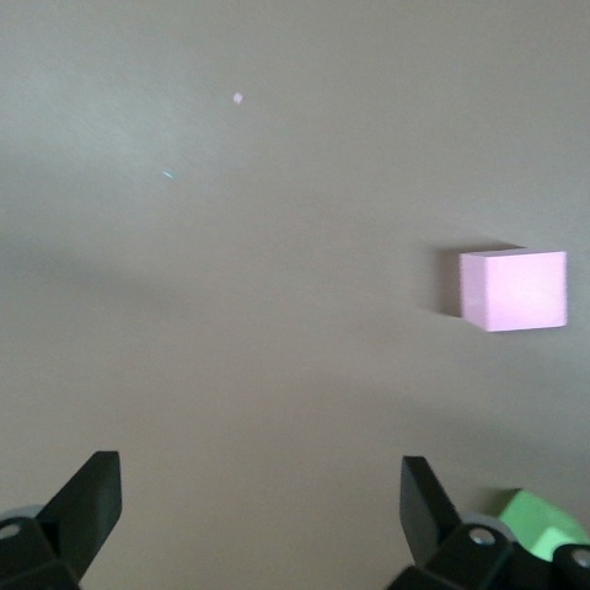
I'd like to know the width of the pink cube located at (513, 289). Use centimeters. Leave out the unit. 8.2
Work out how far the pink cube located at (513, 289) is from the green block located at (540, 525). Use centimeters. Leave out the unit. 21.6
